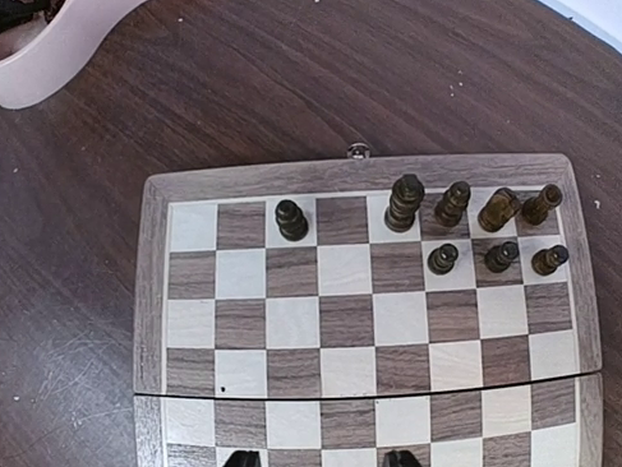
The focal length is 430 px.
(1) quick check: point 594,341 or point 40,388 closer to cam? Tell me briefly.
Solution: The nearer one is point 594,341.
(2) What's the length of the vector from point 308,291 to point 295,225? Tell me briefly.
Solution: Close to 1.6 inches.
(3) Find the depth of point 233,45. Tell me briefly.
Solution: Depth: 13.1 inches.
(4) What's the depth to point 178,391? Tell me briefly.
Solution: It's 9.3 inches away.
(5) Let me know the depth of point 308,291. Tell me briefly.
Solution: Approximately 9.7 inches.
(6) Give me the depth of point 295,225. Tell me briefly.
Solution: That's 9.2 inches.
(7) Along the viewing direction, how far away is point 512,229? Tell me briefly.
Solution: Its depth is about 9.7 inches.
